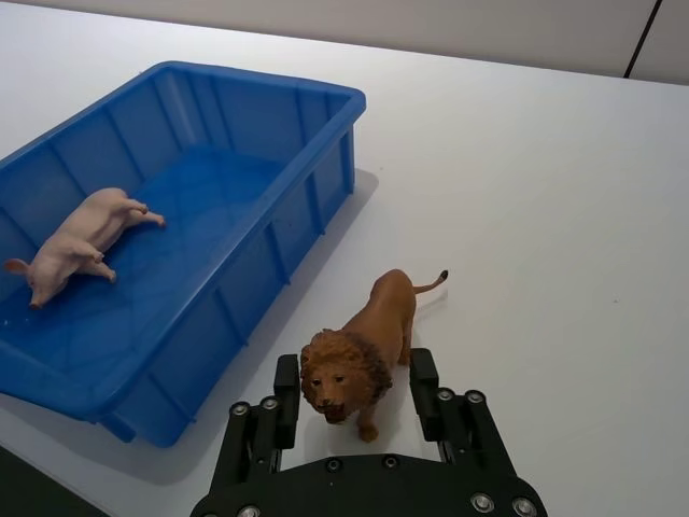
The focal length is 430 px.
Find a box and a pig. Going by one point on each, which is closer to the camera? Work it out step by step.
Box: at (251, 81), depth: about 30.2 cm
Pig: at (74, 241), depth: about 25.4 cm
Comparison: 25.4 < 30.2
Answer: pig
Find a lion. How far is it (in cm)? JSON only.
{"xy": [364, 341], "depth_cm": 16.5}
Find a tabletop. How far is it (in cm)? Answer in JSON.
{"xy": [537, 214], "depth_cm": 29.2}
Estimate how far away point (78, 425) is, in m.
0.211
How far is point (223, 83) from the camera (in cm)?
31.2
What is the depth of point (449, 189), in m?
0.316
